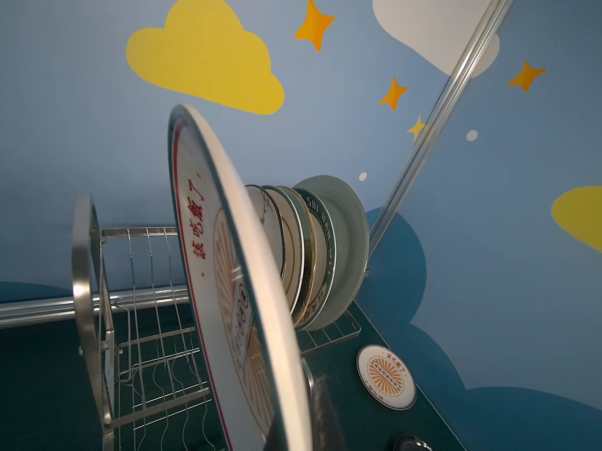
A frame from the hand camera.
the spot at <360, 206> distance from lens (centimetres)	32.1
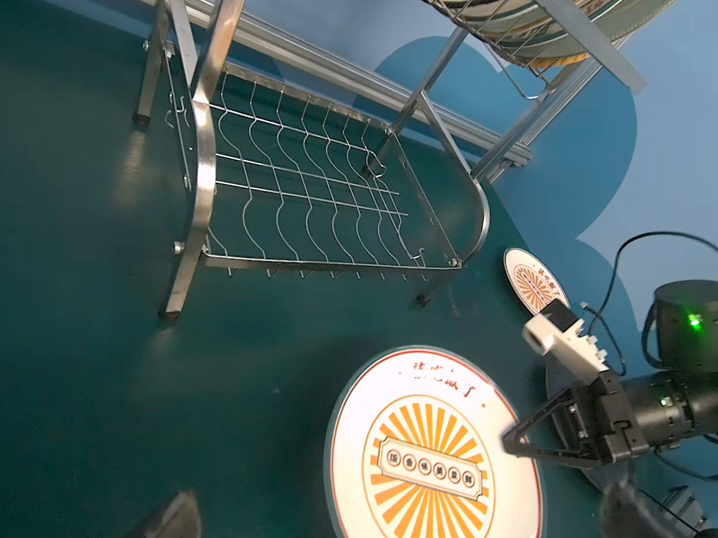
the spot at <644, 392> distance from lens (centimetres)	31.2
